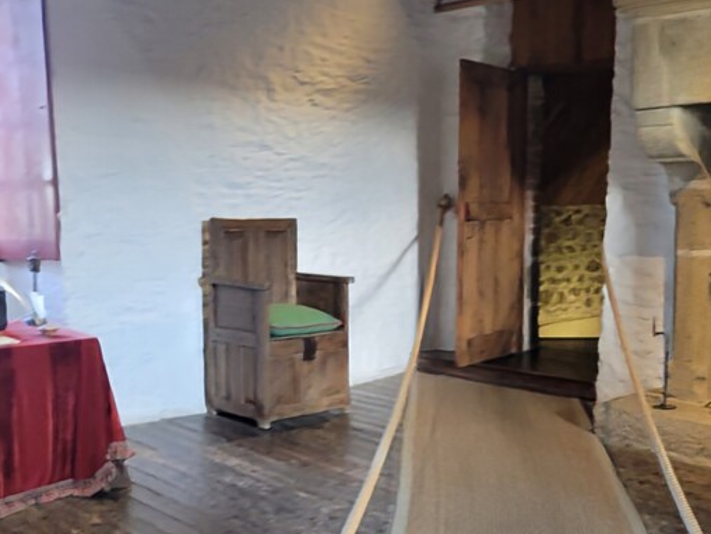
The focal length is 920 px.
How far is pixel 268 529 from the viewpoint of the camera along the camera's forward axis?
3.41m

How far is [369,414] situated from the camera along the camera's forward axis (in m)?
5.18

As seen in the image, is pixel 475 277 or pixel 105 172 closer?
pixel 105 172

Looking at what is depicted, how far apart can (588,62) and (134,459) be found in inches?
145

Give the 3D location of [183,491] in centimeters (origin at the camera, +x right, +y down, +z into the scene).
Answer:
(-72, 95, 388)

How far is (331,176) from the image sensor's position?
19.4 ft

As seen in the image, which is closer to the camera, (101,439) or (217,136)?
(101,439)

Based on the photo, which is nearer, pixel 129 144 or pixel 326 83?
pixel 129 144

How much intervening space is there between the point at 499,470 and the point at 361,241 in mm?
2383

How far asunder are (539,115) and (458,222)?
1273mm

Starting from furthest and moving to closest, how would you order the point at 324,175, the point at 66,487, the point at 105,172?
the point at 324,175, the point at 105,172, the point at 66,487

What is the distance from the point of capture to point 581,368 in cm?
622

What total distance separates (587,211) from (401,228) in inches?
71.9

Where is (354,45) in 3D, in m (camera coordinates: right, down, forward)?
(0.00, -1.40, 6.04)

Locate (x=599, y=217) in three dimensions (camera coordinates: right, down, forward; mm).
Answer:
(1969, -395, 7382)

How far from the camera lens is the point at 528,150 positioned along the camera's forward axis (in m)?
6.68

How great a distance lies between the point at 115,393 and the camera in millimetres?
4937

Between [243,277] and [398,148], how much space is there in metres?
1.74

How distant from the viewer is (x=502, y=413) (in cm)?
515

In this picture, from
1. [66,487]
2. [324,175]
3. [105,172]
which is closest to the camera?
[66,487]

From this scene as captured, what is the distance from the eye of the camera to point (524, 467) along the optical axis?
13.5ft

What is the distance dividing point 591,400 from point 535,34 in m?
2.48

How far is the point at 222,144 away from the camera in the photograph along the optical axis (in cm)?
534
